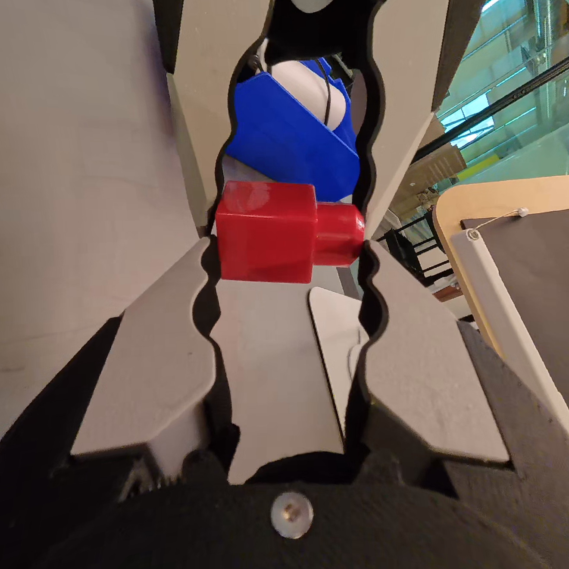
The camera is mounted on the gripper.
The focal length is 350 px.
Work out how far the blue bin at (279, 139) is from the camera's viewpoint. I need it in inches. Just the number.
14.7
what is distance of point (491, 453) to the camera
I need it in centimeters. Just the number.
6.2
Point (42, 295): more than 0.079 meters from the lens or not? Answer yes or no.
yes
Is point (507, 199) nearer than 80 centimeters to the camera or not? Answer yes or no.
yes
